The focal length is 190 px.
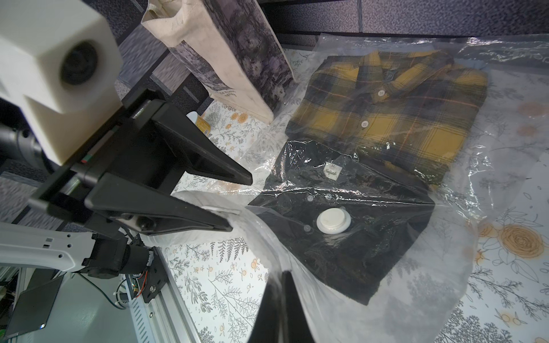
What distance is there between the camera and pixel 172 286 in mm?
449

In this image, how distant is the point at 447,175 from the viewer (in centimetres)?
30.9

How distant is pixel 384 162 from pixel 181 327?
1.632 ft

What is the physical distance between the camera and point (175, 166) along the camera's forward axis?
0.566 feet

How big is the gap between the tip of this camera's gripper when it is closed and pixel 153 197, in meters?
0.090

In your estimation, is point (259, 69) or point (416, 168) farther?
point (259, 69)

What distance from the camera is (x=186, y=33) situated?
376 mm

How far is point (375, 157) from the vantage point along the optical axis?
32.8 cm

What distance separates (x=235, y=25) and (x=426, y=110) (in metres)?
0.410

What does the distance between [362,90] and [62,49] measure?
0.425m

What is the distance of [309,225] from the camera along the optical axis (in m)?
0.322

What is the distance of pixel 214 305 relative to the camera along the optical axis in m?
0.388

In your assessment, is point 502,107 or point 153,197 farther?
point 502,107

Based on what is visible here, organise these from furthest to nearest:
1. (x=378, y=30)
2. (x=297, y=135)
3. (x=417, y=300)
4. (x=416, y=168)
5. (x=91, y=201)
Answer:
(x=378, y=30), (x=297, y=135), (x=416, y=168), (x=417, y=300), (x=91, y=201)

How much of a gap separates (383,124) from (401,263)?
0.704ft

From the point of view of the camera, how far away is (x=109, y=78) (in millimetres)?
90

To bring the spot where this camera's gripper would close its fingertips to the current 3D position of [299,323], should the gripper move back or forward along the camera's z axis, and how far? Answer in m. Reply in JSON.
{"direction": "back", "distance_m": 0.031}

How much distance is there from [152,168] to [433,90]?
0.416 meters

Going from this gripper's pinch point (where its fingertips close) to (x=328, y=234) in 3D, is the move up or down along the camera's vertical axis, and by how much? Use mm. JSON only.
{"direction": "down", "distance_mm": 40}

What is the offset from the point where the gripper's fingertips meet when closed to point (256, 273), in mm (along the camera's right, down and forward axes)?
(-41, 135, 284)

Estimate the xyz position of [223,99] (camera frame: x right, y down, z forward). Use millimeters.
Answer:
(-172, -222, 623)

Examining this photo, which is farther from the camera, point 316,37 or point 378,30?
point 316,37

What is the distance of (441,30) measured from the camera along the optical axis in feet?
1.283

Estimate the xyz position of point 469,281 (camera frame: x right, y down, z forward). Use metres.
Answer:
(0.255, 0.135, 0.254)

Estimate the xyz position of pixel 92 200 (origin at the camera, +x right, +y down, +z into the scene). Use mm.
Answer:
(-103, 14, 107)

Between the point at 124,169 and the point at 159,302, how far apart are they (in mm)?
457

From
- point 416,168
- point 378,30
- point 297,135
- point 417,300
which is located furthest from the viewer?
point 378,30
